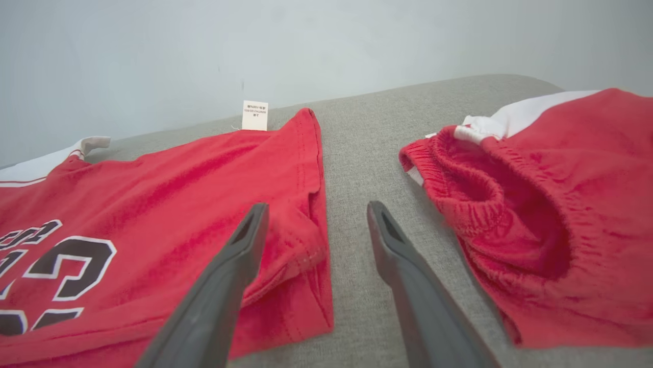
**Question:** Need depth of pixel 71,194 from the camera.
**Answer:** 8.4 inches

**Question:** Need depth of pixel 530,277 from the camera.
**Answer:** 3.9 inches

**Question:** Need depth of pixel 246,193 from the camera.
**Answer:** 7.3 inches

**Question:** Need depth of pixel 277,39 from the camera.
**Answer:** 15.3 inches

**Question:** Need depth of pixel 83,20 from the camera.
**Answer:** 14.1 inches

**Question:** Need depth of pixel 490,76 from the camera.
**Answer:** 12.3 inches

**Question:** Let me know the depth of pixel 50,58.
**Answer:** 15.3 inches

